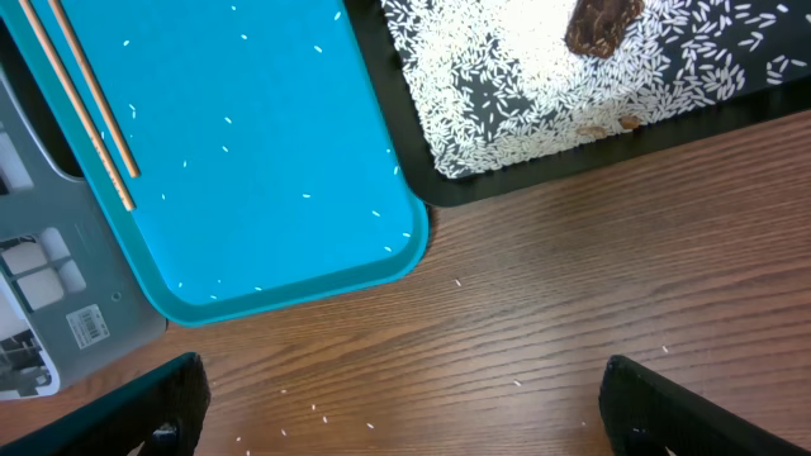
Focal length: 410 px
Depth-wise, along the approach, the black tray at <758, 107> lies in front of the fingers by 15.2 centimetres.
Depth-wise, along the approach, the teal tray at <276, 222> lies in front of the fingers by 23.9 centimetres.
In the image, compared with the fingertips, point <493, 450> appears lower.
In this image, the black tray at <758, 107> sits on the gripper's right.
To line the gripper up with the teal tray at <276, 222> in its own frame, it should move 10.5 centimetres to the left and 6.7 centimetres down.
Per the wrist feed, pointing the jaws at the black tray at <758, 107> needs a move up.
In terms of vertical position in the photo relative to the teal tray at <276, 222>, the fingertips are further down.
